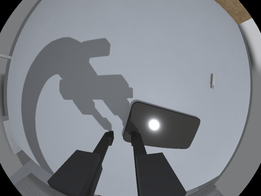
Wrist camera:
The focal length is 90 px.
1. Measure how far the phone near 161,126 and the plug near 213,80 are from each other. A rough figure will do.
0.15 m.
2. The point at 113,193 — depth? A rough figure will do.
0.16 m.
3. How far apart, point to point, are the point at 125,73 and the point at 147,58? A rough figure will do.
0.04 m.
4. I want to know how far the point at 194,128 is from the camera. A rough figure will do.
0.14 m.
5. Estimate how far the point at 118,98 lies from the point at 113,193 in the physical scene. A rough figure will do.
0.29 m.
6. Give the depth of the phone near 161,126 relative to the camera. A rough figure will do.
0.14 m.
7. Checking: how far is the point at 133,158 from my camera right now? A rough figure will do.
0.15 m.
